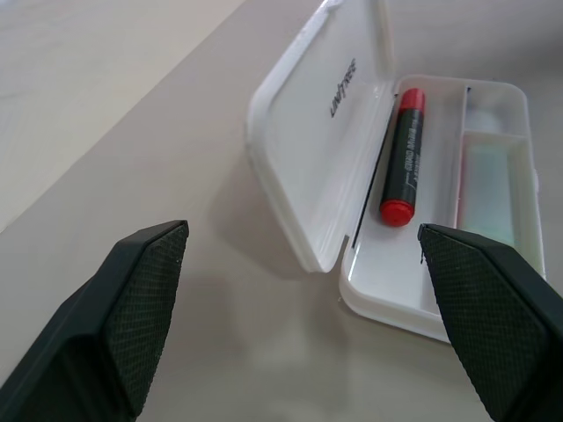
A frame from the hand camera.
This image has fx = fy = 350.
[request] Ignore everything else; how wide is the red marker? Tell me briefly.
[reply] About 0.015 meters, judging by the image.
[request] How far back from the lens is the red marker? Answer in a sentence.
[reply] It's roughly 0.178 meters from the lens.
